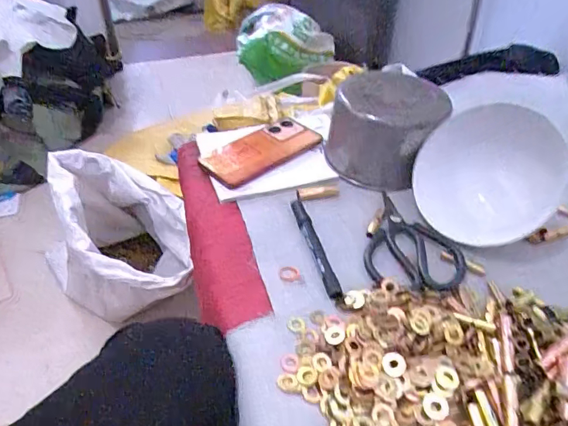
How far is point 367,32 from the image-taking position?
1.410 metres

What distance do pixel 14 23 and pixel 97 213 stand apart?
45.9 centimetres

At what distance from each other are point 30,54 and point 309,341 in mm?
958

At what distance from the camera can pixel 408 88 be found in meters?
0.517

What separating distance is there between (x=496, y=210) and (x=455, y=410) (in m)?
0.214

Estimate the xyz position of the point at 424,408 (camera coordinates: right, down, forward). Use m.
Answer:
(0.103, 0.144, 0.342)

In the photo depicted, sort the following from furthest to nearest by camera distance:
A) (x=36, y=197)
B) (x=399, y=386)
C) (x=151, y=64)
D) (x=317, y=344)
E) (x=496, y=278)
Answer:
(x=151, y=64) > (x=36, y=197) > (x=496, y=278) > (x=317, y=344) > (x=399, y=386)

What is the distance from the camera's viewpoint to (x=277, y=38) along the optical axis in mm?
1216

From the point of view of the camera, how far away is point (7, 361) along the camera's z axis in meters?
0.831

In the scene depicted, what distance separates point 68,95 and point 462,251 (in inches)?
40.98

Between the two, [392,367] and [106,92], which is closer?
[392,367]

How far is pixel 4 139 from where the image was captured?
1.109 m

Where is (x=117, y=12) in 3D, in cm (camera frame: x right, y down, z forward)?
(-56.8, -68.5, 152.4)

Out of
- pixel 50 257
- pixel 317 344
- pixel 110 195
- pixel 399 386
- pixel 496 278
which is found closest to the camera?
pixel 399 386

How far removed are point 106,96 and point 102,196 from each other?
557mm

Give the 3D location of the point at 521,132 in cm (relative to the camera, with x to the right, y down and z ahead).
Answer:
(22.5, -7.6, 44.9)

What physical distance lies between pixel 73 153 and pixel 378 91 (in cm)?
52.0

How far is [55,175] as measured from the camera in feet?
2.267

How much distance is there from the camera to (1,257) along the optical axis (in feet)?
3.206

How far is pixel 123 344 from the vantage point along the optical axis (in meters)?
0.359

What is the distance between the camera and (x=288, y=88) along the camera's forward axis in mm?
1345

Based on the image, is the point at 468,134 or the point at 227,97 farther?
the point at 227,97

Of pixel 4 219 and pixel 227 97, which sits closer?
pixel 4 219
